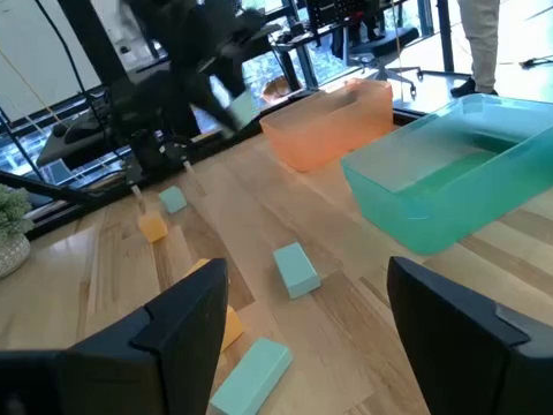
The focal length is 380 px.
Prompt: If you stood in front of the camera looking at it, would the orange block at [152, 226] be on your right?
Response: yes

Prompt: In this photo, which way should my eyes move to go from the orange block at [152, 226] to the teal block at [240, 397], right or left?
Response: right

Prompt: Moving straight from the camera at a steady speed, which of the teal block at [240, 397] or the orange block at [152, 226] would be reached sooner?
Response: the teal block

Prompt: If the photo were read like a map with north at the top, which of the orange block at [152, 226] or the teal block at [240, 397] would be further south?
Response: the teal block

